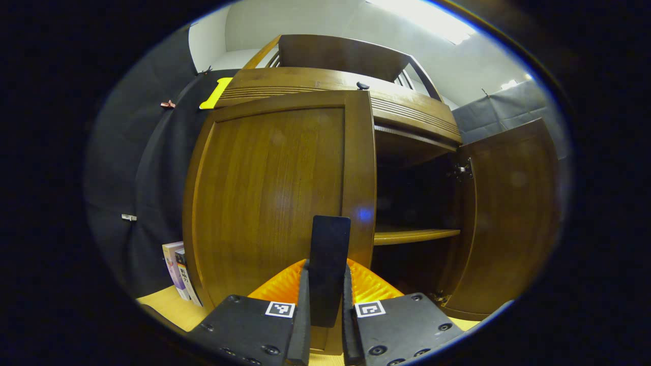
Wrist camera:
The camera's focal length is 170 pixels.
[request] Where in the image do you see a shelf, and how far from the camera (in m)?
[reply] (x=414, y=235), 0.270 meters
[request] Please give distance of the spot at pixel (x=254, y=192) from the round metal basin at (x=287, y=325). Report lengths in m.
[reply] This image doesn't seem to have a round metal basin in it.
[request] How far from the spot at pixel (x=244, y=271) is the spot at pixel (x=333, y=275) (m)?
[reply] approx. 0.133 meters
